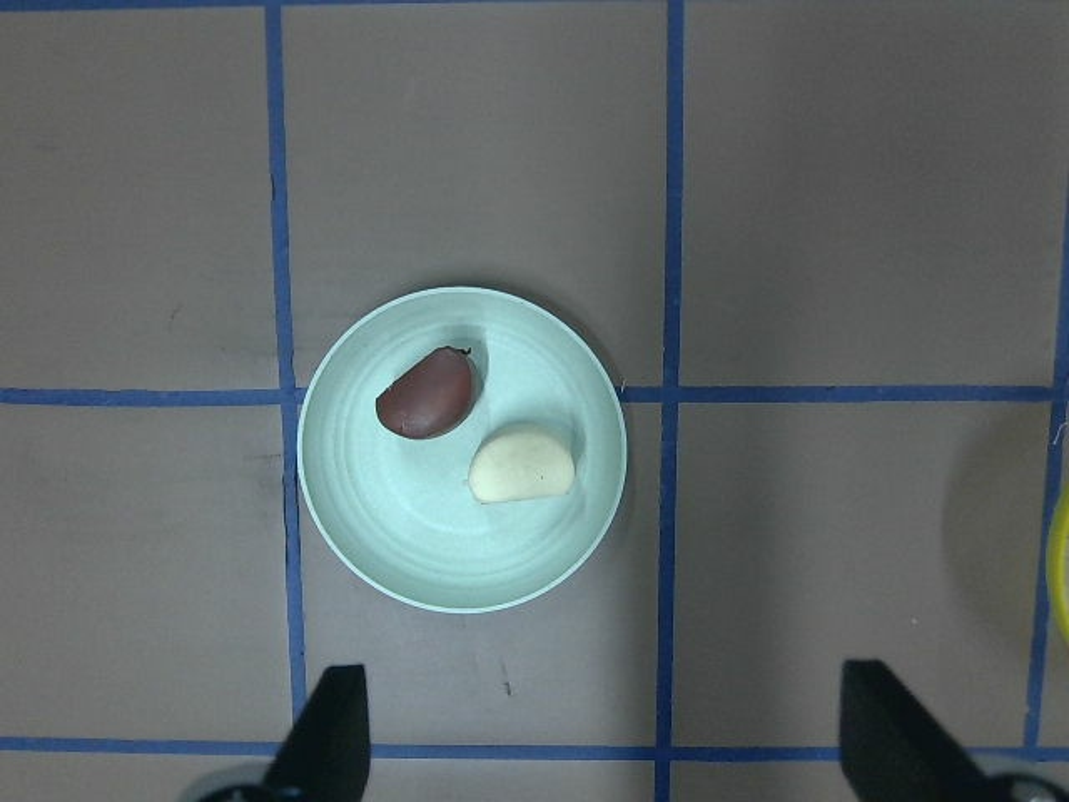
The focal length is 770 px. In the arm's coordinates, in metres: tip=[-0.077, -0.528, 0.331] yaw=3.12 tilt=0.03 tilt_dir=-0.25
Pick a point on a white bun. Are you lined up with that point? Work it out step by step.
White bun: at (521, 466)
Going straight down, the gripper lands at: (575, 443)
Gap right in the image ≈ -0.032 m
Gap up in the image ≈ -0.009 m
Image right, in the arm's axes = (cos(yaw), sin(yaw)) = (cos(3.12), sin(3.12)) = (-1.000, 0.022)
Image up, in the arm's axes = (-sin(yaw), cos(yaw)) = (-0.022, -1.000)
Move = gap right × image right + gap up × image up = -0.032 × (-1.000, 0.022) + (-0.009) × (-0.022, -1.000) = (0.032, 0.008) m
New position = tip + move = (-0.077, -0.528) + (0.032, 0.008) = (-0.045, -0.520) m
Length of the move = √(0.032² + 0.008²) = 0.033 m
Lined up (within 0.02 m)? 0.033 ≥ 0.02, so no
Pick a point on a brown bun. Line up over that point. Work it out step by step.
Brown bun: at (430, 396)
Going straight down, the gripper lands at: (575, 443)
Gap right in the image ≈ -0.085 m
Gap up in the image ≈ 0.033 m
Image right, in the arm's axes = (cos(yaw), sin(yaw)) = (cos(3.12), sin(3.12)) = (-1.000, 0.022)
Image up, in the arm's axes = (-sin(yaw), cos(yaw)) = (-0.022, -1.000)
Move = gap right × image right + gap up × image up = -0.085 × (-1.000, 0.022) + 0.033 × (-0.022, -1.000) = (0.084, -0.035) m
New position = tip + move = (-0.077, -0.528) + (0.084, -0.035) = (0.007, -0.563) m
Length of the move = √(0.084² + (-0.035)²) = 0.091 m
Lined up to begin with (within 0.02 m)? 0.091 ≥ 0.02, so no
